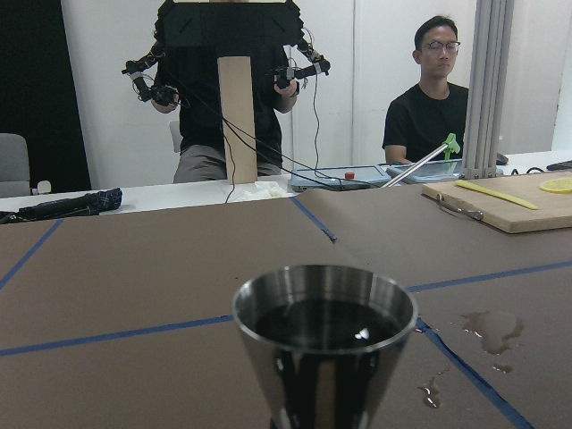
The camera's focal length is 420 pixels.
estimated depth of pixel (566, 84) = 231.5 cm
camera depth of pixel (160, 363) = 32.7 cm
pixel (33, 280) to pixel (228, 276) dist = 22.8 cm
pixel (354, 18) compared to pixel (228, 276), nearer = pixel (228, 276)
sensor-to-pixel (397, 346) distance = 15.5 cm
